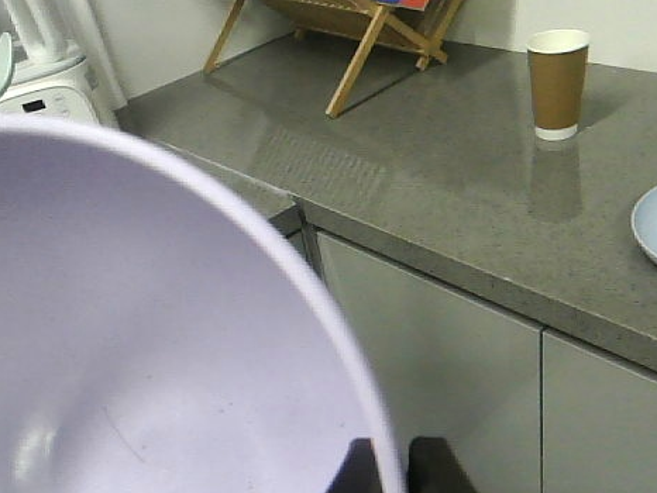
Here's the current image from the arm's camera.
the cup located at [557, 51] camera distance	99.6cm
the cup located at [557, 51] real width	6.8cm
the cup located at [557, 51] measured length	14.9cm
